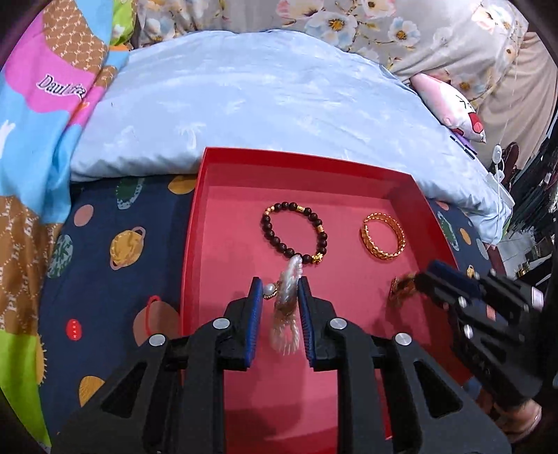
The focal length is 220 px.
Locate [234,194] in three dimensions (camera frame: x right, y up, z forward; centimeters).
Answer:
(-4.4, 3.3, 21.0)

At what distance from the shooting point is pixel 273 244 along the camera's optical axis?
187 mm

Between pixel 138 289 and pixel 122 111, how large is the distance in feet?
0.771

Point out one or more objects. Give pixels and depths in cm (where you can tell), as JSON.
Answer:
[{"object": "red tray", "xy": [195, 224]}, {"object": "blurred pearl bracelet", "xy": [287, 307]}, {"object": "pink plush", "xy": [449, 105]}, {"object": "pale blue pillow", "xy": [265, 101], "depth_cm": 27.2}, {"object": "dark bead bracelet", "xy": [294, 232]}, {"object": "colourful cartoon blanket", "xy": [35, 122]}]

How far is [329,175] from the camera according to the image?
0.217 m

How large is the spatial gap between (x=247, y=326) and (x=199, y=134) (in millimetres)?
197

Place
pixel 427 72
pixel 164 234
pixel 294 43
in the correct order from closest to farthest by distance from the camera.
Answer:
1. pixel 164 234
2. pixel 294 43
3. pixel 427 72

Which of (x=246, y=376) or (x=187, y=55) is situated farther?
(x=187, y=55)

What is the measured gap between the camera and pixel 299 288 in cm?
10.9

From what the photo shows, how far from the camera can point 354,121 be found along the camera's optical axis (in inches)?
12.00

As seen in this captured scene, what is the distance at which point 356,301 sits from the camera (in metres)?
0.174

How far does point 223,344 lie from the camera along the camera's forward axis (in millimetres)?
71

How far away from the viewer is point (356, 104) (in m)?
0.365

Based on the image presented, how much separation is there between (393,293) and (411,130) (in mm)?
401

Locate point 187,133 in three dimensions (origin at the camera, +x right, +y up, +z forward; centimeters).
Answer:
(-9.7, 9.8, 19.7)

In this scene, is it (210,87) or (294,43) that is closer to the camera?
(210,87)

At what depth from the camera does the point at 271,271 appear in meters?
0.175

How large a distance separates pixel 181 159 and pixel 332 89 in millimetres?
374
